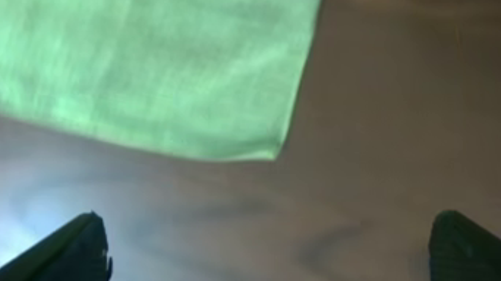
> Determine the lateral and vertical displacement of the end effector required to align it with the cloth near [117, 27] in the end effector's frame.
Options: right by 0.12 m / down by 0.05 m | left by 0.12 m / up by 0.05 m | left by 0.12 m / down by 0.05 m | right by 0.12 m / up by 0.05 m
left by 0.12 m / down by 0.05 m
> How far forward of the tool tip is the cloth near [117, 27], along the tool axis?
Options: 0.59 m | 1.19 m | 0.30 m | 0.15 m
0.30 m
